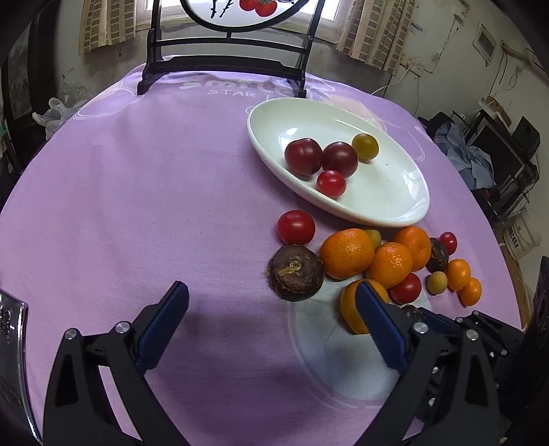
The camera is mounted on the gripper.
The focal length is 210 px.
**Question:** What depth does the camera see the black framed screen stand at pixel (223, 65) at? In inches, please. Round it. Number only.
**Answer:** 14

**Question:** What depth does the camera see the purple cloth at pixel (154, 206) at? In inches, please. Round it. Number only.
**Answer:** 7

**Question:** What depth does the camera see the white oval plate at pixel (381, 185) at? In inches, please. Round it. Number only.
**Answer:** 10

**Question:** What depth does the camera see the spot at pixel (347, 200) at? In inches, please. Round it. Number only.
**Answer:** 8

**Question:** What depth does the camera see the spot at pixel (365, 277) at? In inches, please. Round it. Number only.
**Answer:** 7

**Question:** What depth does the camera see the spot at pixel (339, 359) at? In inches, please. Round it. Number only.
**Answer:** 5

